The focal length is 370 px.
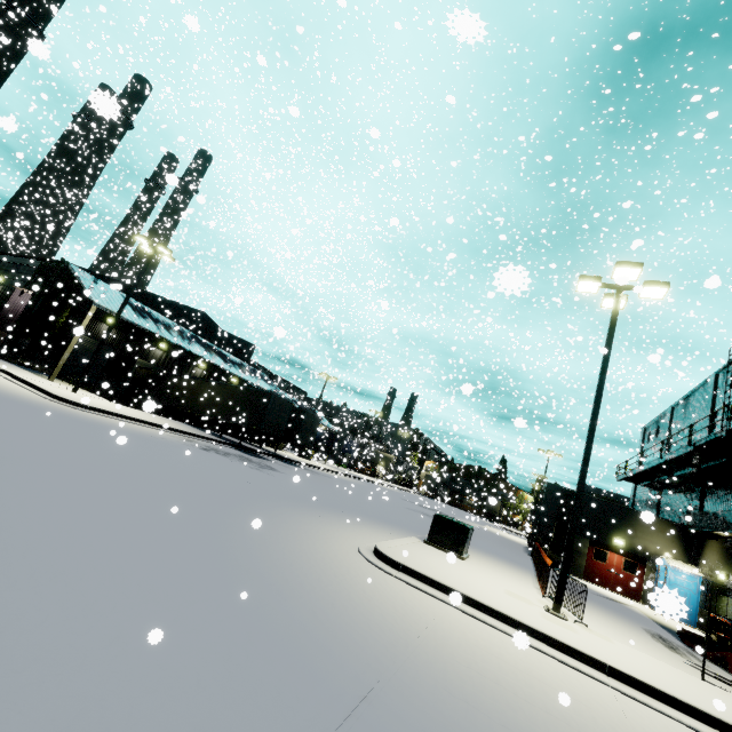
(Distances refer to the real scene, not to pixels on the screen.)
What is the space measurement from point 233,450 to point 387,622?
68.9ft

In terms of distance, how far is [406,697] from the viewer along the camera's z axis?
3.99 m

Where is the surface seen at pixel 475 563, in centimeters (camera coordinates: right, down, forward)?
(385, 696, 1291)

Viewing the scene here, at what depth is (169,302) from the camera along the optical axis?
1345 inches

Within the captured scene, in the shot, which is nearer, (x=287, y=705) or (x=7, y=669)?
(x=7, y=669)

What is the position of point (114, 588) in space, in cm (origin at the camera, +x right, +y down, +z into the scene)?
(-276, 245, 403)

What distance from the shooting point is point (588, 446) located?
10.5 metres

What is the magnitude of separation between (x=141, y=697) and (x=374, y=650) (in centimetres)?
295

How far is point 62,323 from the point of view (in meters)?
27.2

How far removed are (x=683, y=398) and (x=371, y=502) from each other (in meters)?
25.8

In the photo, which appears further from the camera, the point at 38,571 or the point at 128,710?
the point at 38,571

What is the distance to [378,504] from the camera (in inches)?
924

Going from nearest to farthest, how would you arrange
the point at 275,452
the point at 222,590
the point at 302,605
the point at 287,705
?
the point at 287,705, the point at 222,590, the point at 302,605, the point at 275,452

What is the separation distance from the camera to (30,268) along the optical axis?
1145 inches

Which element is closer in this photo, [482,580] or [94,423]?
[482,580]

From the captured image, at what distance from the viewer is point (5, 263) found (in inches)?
1230

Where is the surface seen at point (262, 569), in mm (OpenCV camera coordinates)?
(-1719, 3371, 6078)

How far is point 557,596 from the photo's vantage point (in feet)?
31.3

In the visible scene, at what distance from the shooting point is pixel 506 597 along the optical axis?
934cm

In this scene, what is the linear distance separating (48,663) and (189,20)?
4.92 m

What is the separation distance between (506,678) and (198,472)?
10.4 metres

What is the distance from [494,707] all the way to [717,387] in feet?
93.5

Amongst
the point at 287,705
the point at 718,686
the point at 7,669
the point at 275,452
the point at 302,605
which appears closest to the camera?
the point at 7,669
